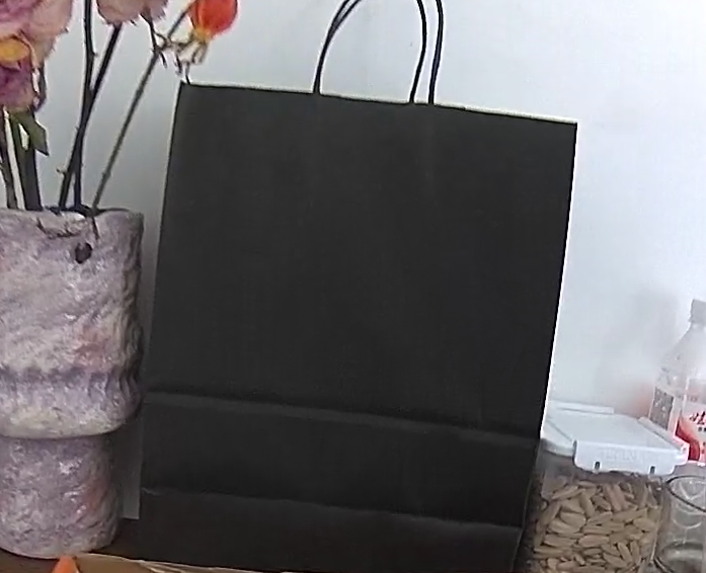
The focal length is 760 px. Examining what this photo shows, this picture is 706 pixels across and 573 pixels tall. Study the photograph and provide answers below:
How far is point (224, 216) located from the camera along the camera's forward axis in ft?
1.52

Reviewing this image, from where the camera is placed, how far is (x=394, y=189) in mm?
465

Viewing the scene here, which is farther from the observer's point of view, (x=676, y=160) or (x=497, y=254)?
(x=676, y=160)

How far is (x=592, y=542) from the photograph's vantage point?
0.48 m

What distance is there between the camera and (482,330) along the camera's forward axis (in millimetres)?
463

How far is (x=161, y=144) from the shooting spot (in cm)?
55.4

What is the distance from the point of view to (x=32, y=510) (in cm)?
46.4

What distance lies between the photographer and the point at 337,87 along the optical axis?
21.86 inches

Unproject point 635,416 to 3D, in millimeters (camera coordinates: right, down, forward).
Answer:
(226, 95, 568)

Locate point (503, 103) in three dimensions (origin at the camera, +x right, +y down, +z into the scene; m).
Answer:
(0.117, -0.144, 0.569)

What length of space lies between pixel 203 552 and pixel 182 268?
18.7 centimetres

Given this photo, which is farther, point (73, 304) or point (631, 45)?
point (631, 45)

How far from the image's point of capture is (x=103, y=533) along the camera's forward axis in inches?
19.42

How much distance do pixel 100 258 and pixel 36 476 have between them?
153 millimetres

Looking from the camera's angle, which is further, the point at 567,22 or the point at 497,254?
the point at 567,22

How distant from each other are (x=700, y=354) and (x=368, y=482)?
284mm

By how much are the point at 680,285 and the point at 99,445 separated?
18.41 inches

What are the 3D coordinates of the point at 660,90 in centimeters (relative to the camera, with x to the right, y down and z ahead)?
(25.1, -16.9, 57.3)

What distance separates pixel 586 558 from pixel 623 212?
0.27m

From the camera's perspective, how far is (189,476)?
0.47 m

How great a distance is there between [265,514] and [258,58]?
33.4 centimetres
